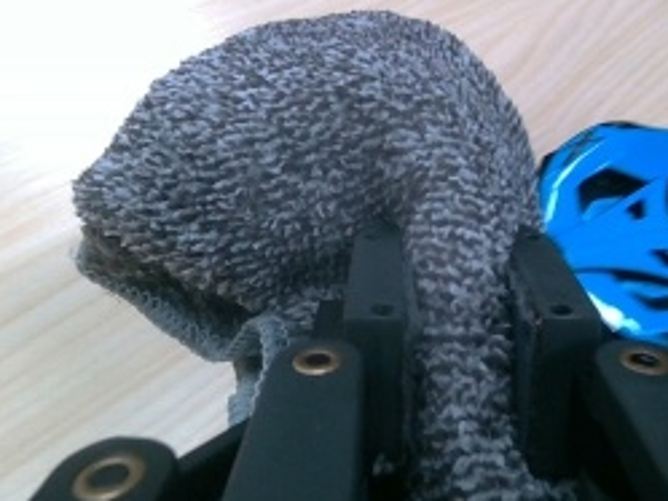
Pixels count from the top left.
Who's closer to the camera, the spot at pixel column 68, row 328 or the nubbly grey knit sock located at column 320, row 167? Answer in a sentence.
When the spot at pixel column 68, row 328 and the nubbly grey knit sock located at column 320, row 167 are compared by distance to the camera, the closer is the nubbly grey knit sock located at column 320, row 167.
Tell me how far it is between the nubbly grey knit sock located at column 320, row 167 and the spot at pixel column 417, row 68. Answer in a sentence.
The actual distance between the nubbly grey knit sock located at column 320, row 167 and the spot at pixel column 417, row 68 is close to 24 millimetres.
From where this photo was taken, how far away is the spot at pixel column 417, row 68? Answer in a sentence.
Looking through the camera, the spot at pixel column 417, row 68 is about 97 millimetres away.
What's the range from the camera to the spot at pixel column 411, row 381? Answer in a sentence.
In camera coordinates, the spot at pixel column 411, row 381 has a depth of 77 millimetres.
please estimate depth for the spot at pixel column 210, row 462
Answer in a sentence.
The spot at pixel column 210, row 462 is at a depth of 68 millimetres.
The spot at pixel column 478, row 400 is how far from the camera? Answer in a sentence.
As far as I can tell, the spot at pixel column 478, row 400 is 74 millimetres from the camera.
